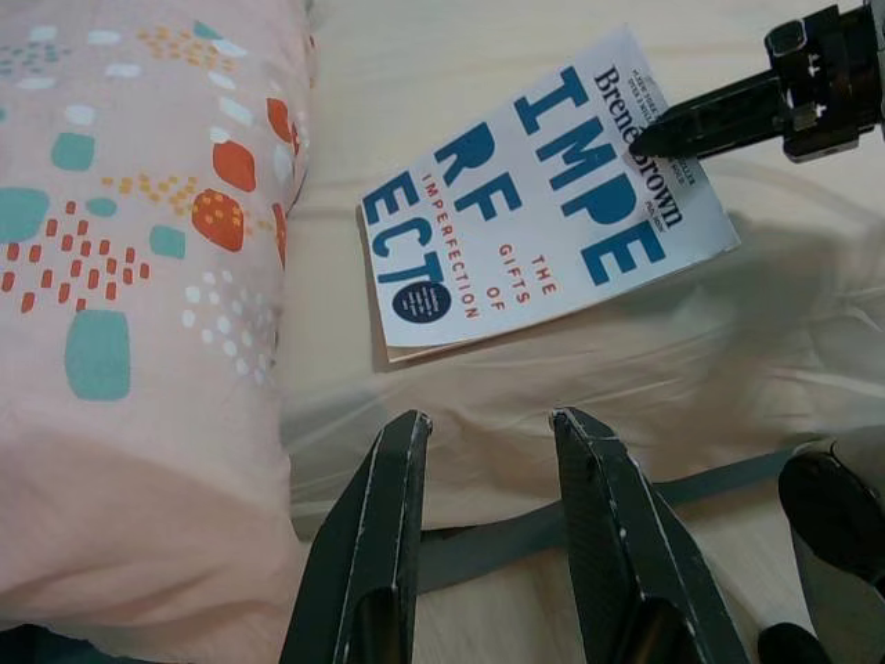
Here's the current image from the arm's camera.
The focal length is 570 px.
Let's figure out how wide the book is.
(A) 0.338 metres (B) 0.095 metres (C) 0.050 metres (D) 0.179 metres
D
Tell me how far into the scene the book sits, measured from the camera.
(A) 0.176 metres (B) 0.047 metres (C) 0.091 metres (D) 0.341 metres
D
